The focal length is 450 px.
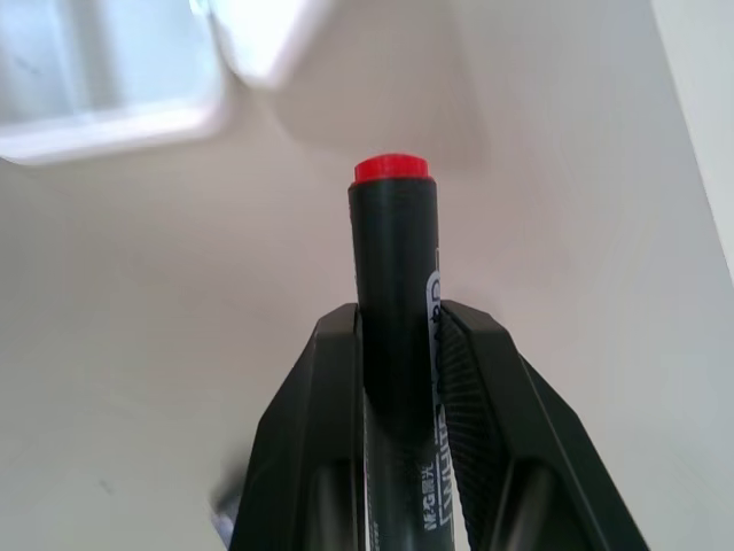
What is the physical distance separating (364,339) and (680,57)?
23.7 cm

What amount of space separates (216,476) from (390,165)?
0.400 ft

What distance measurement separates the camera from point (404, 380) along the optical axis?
0.09 meters

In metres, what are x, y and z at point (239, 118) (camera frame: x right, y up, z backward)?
(-0.047, 0.059, -0.172)

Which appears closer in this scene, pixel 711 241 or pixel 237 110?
pixel 237 110

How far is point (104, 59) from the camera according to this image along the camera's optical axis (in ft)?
0.55

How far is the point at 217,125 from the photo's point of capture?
16.7cm

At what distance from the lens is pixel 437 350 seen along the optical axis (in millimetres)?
91

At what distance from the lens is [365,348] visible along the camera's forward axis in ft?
0.30

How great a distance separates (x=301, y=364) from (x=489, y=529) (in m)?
0.04

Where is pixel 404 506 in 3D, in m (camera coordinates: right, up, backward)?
(0.009, -0.047, -0.092)

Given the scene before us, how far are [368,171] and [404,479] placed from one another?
0.06 metres

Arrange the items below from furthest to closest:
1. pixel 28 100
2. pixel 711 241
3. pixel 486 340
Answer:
1. pixel 711 241
2. pixel 28 100
3. pixel 486 340

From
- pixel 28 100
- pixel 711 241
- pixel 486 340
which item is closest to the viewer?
pixel 486 340

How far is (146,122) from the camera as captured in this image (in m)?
0.16

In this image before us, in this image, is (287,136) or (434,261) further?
(287,136)

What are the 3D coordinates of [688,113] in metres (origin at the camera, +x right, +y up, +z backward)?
(0.159, 0.079, -0.220)

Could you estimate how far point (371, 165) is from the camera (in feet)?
0.28

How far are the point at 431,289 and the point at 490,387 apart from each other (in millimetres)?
28

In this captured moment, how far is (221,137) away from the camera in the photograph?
171 millimetres

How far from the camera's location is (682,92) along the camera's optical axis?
0.724 feet

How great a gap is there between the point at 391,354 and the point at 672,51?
0.24 m

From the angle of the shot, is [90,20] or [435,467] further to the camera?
[90,20]
